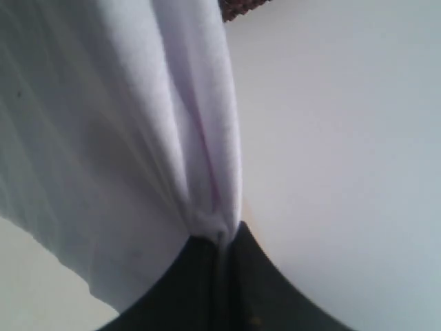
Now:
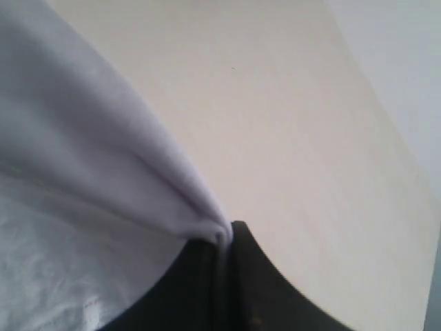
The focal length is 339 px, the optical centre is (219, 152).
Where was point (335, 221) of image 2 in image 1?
hidden
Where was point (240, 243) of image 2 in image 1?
on the gripper
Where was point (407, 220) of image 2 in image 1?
hidden
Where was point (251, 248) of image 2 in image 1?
on the gripper
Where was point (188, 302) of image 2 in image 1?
on the gripper
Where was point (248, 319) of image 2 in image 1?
on the gripper
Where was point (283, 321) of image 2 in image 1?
on the gripper
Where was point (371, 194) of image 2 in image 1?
hidden
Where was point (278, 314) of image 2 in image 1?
on the gripper
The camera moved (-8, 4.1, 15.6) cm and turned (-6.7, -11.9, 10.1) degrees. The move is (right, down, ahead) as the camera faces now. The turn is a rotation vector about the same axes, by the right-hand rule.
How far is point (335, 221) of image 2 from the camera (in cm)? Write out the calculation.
Match in image 1: hidden, so can't triangulate
Depth ≈ 44.9 cm
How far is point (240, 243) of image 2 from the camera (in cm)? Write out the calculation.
Match in image 1: it moves with the camera, so can't triangulate
Depth ≈ 9.8 cm
